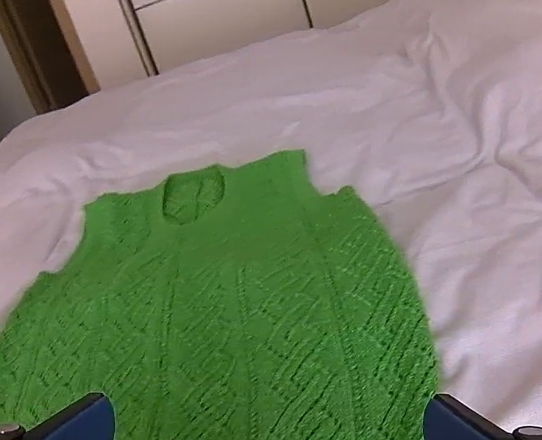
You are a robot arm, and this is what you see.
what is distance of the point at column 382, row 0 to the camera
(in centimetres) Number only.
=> 214.9
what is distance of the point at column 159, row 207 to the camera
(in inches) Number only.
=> 25.7
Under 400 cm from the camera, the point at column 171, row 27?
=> yep
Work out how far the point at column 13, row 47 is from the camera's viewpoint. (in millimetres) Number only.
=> 3076
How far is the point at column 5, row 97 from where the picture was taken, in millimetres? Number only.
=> 3222
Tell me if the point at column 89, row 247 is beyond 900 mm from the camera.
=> nope
